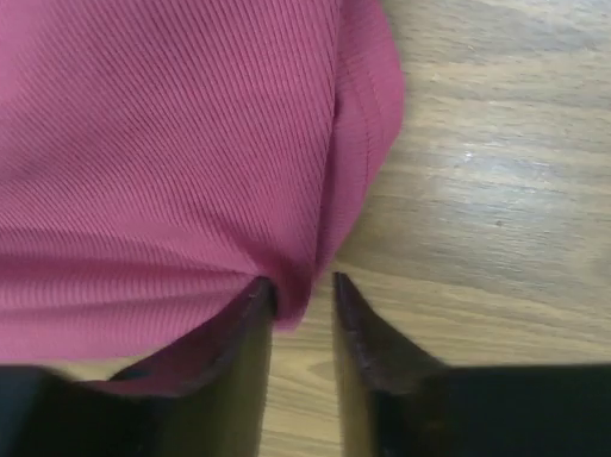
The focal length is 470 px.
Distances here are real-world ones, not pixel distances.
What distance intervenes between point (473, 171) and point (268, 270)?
72mm

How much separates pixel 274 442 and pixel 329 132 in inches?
6.14

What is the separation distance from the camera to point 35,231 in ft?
0.518

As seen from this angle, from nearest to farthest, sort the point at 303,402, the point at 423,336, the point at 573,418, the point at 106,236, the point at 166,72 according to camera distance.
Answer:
the point at 573,418 → the point at 166,72 → the point at 106,236 → the point at 423,336 → the point at 303,402

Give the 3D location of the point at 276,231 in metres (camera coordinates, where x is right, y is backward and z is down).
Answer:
(-0.009, -0.148, 0.001)

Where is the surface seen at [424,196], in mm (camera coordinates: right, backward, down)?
(39, -152, -10)

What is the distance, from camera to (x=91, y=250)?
15.8 centimetres

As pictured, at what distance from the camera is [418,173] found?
5.84 inches

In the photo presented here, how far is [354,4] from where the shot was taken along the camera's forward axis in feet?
0.397

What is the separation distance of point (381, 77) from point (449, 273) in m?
0.074

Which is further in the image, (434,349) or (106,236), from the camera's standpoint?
(434,349)

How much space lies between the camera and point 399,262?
0.165 m

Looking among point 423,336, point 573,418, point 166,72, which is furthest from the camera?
point 423,336

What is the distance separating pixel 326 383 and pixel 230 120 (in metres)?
0.119

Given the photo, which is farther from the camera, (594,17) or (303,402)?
(303,402)

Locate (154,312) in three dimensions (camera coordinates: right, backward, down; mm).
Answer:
(-51, -160, 28)

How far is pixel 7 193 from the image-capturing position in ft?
0.501

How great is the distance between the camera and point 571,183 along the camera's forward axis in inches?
5.64

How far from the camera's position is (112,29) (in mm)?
124

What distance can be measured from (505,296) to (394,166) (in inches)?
2.54

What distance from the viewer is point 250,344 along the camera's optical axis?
10.5cm

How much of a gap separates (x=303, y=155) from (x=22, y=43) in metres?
0.083

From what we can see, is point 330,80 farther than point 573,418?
Yes
